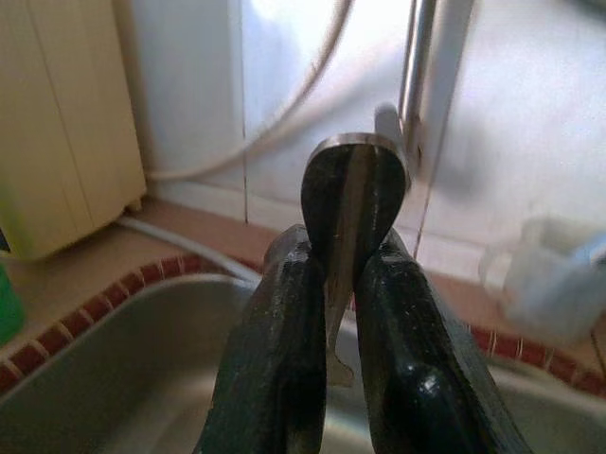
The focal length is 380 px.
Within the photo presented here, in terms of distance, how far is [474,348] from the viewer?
0.063 m

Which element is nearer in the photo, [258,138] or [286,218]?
[258,138]

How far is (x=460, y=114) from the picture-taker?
11.91 inches

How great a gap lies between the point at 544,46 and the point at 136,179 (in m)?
0.386

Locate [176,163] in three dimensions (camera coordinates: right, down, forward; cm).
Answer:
(-14.2, -6.6, 43.3)

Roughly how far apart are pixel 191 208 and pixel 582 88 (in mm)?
381

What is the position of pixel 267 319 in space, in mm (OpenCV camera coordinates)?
(-6, 16, 62)

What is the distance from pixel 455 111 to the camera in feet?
0.993

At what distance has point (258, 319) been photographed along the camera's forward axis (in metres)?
0.064

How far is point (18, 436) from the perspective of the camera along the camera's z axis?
0.848 feet

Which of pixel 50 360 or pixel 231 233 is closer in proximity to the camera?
pixel 50 360

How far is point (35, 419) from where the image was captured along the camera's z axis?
268 mm

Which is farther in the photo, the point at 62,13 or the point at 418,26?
the point at 62,13

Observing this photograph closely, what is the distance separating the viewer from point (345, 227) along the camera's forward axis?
0.079 m

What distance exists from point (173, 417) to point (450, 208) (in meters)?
0.333

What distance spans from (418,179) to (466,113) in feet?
0.219

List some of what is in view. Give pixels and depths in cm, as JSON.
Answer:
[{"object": "thin metal utensil", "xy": [347, 218], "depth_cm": 7.7}]

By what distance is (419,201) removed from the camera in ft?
1.138
